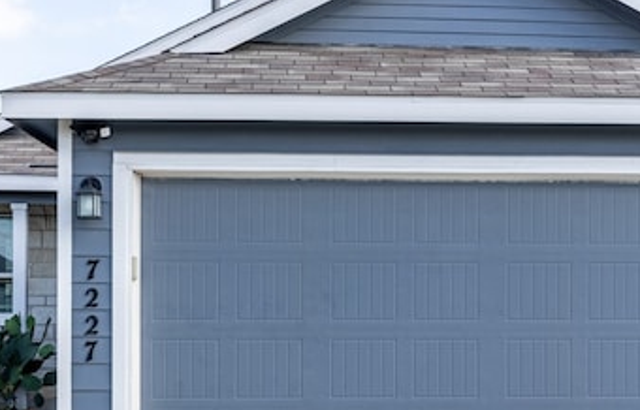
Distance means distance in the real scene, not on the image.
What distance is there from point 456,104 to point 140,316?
8.46ft

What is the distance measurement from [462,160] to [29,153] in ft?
20.9

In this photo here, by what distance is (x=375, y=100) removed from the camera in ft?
19.6

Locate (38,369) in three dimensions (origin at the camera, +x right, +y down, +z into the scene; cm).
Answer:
(-284, 168, 944)

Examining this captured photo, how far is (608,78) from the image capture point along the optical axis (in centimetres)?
646

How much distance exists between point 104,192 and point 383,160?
1876mm

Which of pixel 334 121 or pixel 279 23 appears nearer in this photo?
pixel 334 121

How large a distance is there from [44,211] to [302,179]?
5.39 meters

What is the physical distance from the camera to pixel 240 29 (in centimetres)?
744

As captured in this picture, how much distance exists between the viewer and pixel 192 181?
6359mm

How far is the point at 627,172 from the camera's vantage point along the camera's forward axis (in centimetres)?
612

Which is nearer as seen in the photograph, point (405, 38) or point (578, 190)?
point (578, 190)

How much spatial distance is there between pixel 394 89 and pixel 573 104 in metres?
1.20

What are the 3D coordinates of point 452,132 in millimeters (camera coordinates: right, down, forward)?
(917, -501, 6201)

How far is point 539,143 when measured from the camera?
6.18 metres

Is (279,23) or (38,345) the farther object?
(38,345)

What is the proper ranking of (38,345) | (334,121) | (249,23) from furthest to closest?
(38,345) → (249,23) → (334,121)

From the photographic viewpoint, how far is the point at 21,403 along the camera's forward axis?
9.81m

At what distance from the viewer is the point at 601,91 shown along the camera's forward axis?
6075 millimetres

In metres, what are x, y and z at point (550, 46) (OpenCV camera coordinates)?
(1.97, -1.36, 7.62)

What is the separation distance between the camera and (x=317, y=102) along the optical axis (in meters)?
5.99

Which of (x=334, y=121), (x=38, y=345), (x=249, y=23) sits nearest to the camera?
(x=334, y=121)

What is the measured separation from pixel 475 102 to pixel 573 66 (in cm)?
134
